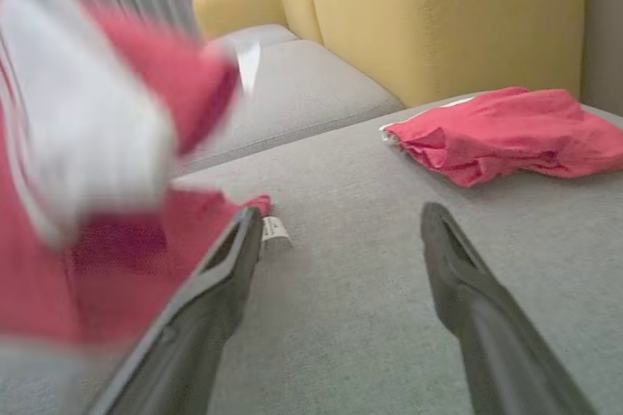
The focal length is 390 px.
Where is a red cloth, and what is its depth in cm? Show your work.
Position in the image: (519, 135)
Opposite edges: (394, 144), (616, 127)
Span in pixels = sqrt((616 - 394)^2 + (144 - 127)^2) = 223 px
Physical span ≈ 18.1 cm
Depth = focal length * physical span / span in pixels = 390 * 18.1 / 223 = 31.7 cm
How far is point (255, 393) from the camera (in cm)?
21.6
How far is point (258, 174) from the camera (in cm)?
44.0
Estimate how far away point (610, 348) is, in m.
0.198
